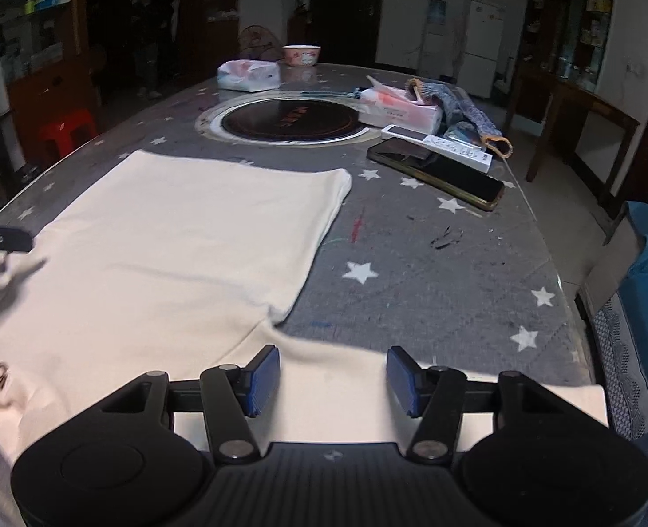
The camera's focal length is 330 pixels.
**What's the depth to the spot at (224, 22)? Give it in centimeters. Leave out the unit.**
301.1

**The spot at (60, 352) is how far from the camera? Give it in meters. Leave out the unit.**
0.160

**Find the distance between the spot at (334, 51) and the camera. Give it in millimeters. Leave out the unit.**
3936

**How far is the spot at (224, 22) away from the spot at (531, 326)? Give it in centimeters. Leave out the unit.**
426.1

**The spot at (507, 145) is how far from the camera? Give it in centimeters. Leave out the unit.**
41.1

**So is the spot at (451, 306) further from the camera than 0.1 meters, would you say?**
yes

